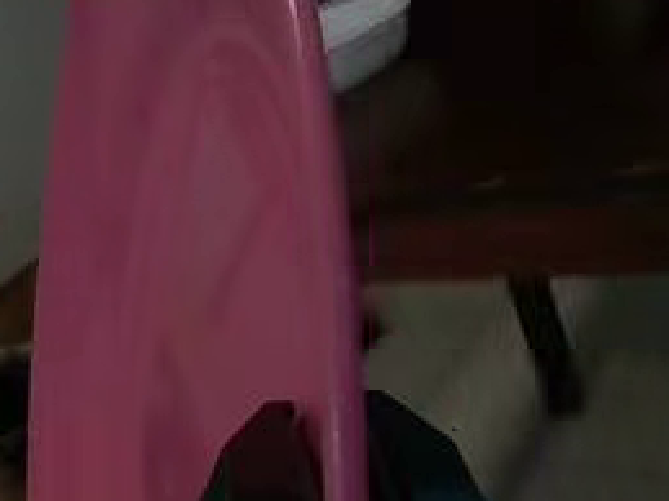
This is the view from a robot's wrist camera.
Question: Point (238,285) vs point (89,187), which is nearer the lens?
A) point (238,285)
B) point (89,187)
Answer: A) point (238,285)

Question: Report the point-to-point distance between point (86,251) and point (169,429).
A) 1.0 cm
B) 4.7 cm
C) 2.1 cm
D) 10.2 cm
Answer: B) 4.7 cm

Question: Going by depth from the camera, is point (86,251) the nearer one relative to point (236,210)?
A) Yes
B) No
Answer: B) No

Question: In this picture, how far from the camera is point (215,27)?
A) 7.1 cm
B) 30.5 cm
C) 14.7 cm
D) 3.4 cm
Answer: C) 14.7 cm

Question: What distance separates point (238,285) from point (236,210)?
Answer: 1.0 cm

